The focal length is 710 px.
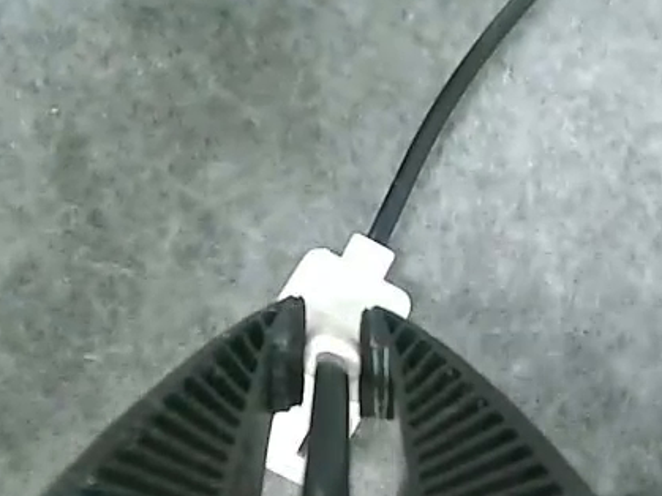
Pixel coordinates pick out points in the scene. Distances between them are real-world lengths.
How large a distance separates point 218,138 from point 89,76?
0.113 feet

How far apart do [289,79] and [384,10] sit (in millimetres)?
32

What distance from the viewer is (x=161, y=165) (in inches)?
7.10

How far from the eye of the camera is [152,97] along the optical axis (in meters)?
0.180

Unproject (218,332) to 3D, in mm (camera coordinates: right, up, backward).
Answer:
(-28, -21, -181)

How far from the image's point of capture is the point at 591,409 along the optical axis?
18.6 centimetres

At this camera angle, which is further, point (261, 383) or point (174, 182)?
point (174, 182)

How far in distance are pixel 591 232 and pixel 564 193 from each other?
0.013 meters

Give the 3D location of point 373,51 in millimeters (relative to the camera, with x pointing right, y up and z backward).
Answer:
(11, 52, -185)

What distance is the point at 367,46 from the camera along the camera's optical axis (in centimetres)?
18.5

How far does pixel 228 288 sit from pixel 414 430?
0.091 metres

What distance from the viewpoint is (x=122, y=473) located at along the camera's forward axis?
8.9cm

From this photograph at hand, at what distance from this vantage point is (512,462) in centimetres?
9.1

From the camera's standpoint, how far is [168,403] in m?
0.100

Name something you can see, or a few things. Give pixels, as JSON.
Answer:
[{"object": "small white socket block", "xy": [345, 278]}]

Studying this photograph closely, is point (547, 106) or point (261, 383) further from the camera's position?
point (547, 106)

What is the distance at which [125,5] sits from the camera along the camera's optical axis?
0.180 metres
